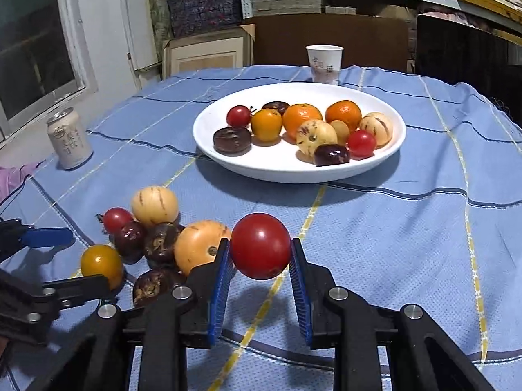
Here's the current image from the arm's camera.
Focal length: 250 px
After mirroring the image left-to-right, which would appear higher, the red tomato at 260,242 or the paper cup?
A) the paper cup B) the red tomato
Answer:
A)
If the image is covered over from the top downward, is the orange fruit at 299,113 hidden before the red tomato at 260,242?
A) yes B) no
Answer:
A)
